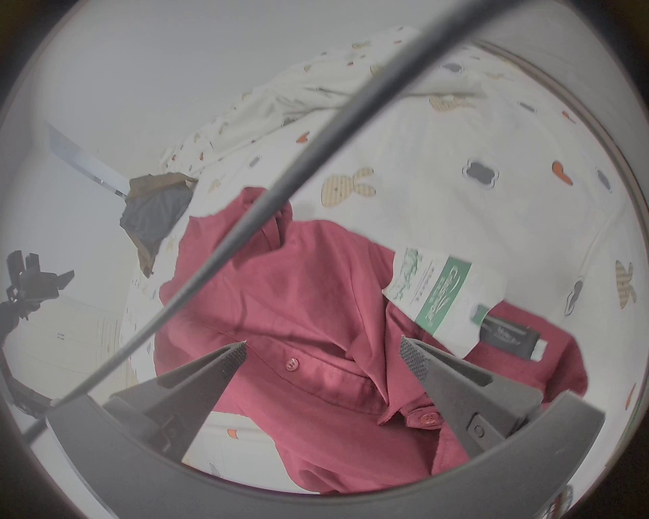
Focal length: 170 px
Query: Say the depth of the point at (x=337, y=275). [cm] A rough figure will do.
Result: Depth: 16 centimeters.
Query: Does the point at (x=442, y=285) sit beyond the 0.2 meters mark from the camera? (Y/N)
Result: N
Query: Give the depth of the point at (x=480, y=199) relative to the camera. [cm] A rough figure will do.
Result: It's 14 centimeters away.
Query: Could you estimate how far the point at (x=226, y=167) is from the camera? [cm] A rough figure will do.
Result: I'd say 48 centimeters.
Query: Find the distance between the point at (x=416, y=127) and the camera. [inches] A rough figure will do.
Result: It's about 8 inches away.
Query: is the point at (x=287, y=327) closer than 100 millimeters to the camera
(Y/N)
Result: N
